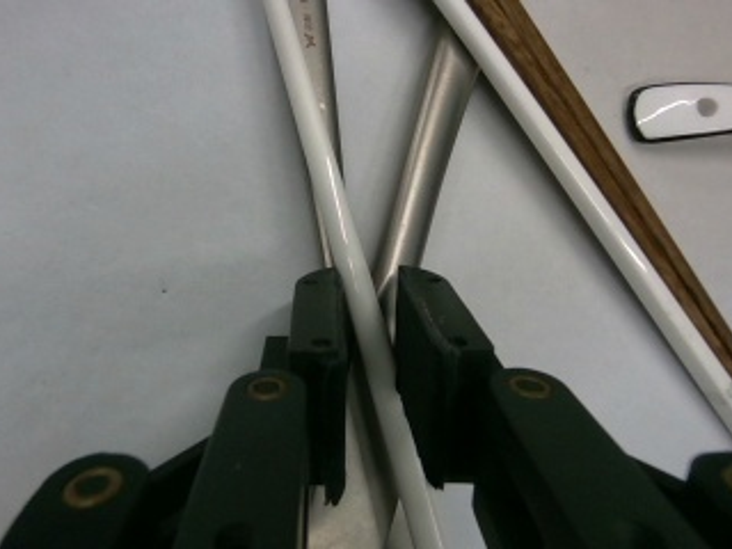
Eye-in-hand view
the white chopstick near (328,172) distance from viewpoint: 11.5 cm
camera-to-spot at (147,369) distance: 10.2 cm
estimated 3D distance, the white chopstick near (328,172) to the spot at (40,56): 6.5 cm
